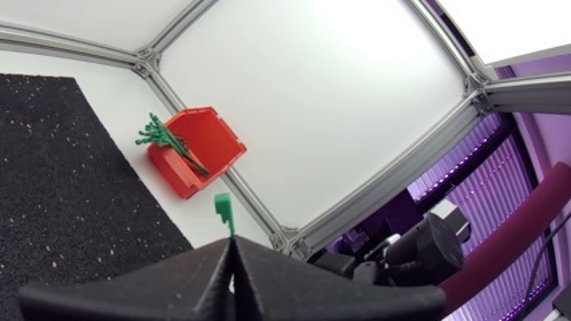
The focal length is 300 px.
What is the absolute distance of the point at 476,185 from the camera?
2.425 metres

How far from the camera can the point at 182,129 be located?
66.6 centimetres

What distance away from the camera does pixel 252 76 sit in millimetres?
830

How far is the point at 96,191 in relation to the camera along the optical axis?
0.367 m

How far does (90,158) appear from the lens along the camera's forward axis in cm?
39.3

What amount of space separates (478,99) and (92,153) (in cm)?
93.3

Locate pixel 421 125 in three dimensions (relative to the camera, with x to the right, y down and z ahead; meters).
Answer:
(0.396, -0.099, 0.808)

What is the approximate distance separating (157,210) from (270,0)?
65.6 centimetres

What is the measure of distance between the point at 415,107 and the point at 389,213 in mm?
1204

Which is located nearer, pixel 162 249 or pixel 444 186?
pixel 162 249

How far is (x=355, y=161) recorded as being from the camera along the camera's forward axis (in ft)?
2.764

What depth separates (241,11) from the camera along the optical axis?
2.623 feet

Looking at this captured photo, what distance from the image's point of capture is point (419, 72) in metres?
0.785

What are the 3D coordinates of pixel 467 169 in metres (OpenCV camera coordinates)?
(1.664, 0.074, 2.401)

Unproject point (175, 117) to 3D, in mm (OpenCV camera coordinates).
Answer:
(-206, -83, 543)

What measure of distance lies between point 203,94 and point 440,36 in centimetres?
71.7

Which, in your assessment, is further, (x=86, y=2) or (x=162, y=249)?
(x=86, y=2)

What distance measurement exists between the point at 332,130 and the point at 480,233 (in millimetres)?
2610

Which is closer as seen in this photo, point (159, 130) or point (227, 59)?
point (159, 130)

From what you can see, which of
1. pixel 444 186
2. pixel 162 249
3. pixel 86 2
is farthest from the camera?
pixel 444 186

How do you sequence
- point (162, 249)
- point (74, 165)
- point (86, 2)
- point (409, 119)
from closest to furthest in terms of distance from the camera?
point (74, 165)
point (162, 249)
point (86, 2)
point (409, 119)

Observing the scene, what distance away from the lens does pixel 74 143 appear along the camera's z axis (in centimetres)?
37.8

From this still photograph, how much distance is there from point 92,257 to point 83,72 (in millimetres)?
451
